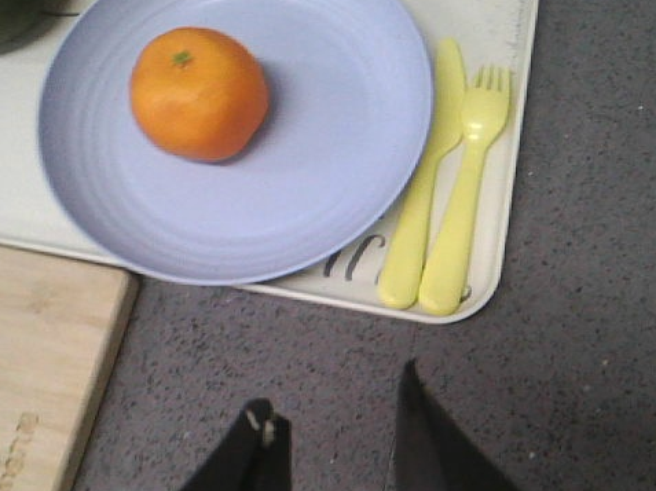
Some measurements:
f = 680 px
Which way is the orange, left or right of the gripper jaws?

Looks like left.

